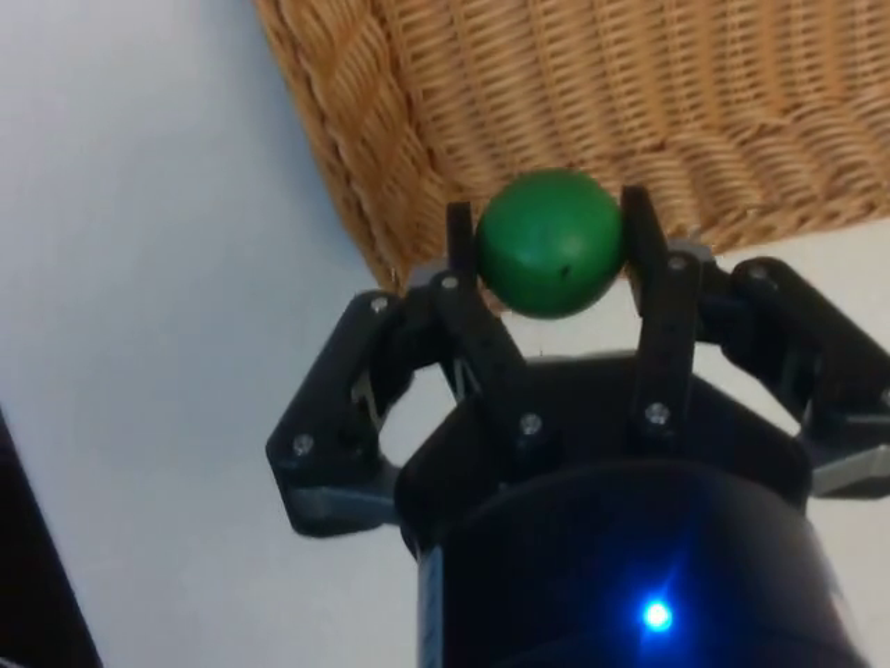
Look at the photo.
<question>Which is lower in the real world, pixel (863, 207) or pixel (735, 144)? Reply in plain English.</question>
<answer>It's pixel (735, 144).</answer>
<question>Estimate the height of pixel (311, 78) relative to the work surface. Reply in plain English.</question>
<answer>Its height is 6.6 centimetres.</answer>
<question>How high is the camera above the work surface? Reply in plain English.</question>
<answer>It's 36.6 centimetres up.</answer>
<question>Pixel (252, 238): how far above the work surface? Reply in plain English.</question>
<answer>Its height is 0.0 centimetres.</answer>
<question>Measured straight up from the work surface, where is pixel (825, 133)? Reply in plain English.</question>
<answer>Its height is 2.7 centimetres.</answer>
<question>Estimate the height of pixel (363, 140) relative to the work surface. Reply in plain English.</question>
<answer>It's 4.7 centimetres up.</answer>
